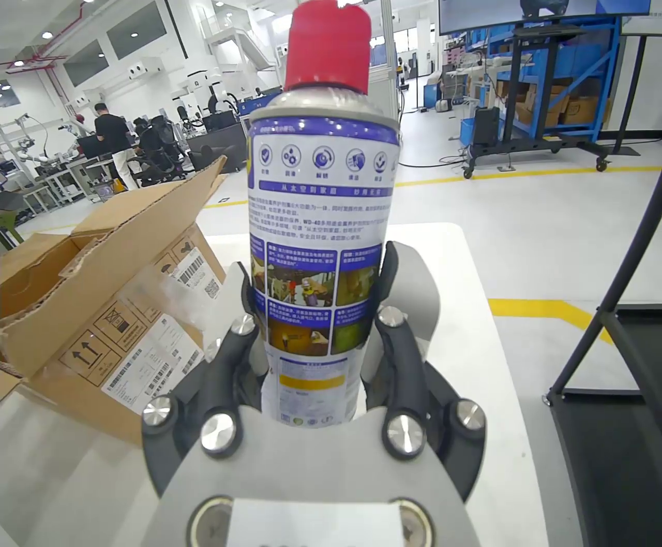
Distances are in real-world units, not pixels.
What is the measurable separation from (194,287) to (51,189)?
7.390m

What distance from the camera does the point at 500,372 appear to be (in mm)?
243

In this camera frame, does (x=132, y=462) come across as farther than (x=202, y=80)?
No

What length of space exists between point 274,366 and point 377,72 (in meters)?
3.549

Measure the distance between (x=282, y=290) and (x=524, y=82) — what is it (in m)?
3.319

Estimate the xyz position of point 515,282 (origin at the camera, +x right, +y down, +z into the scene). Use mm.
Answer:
(929, 92, 1104)

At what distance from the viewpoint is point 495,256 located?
4.153 feet

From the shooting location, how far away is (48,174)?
15.507 ft

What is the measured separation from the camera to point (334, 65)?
0.080 meters

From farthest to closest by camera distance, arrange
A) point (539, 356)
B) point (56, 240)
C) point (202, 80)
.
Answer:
point (202, 80) > point (539, 356) > point (56, 240)

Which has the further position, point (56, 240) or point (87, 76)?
point (87, 76)

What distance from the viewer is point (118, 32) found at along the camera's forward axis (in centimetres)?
469.7

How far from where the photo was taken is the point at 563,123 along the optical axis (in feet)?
6.955

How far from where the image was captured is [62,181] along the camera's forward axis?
191.14 inches

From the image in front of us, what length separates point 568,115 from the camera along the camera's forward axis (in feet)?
6.835

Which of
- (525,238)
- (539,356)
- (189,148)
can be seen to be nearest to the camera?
(539,356)

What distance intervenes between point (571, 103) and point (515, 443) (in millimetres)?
3306

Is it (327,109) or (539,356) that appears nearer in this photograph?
(327,109)

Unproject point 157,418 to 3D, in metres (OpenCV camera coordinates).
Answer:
(-0.046, 0.044, 0.067)

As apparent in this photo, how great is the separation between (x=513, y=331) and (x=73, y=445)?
49.75 inches

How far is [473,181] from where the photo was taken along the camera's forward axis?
198.0cm

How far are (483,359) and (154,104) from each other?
7.273 m

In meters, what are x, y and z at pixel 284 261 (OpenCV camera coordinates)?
(-0.013, 0.000, 0.089)
